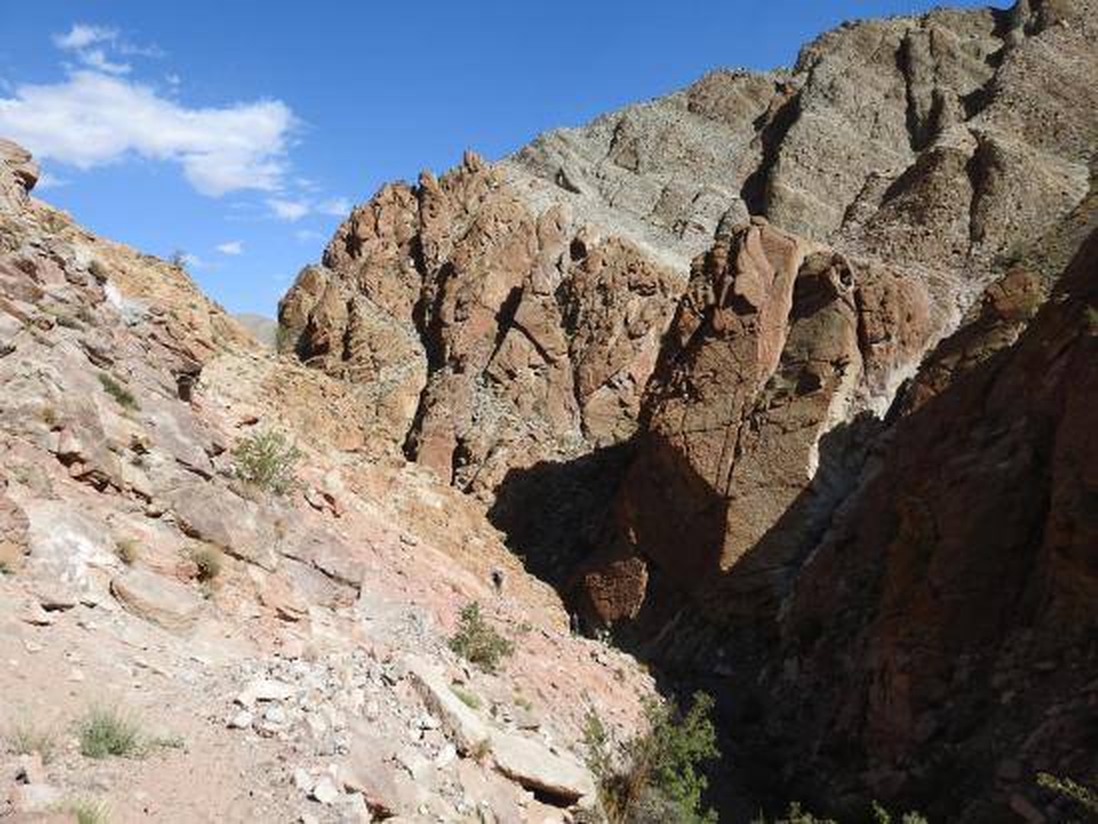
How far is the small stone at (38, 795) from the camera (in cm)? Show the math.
Opposite edges: (13, 797), (62, 797)
Real span ≈ 28.2 cm
Apparent span = 62 - 13 = 49 px
Focal length ≈ 880 px
Distance = focal length * real span / apparent span = 880 * 28.2 / 49 = 506.4 cm
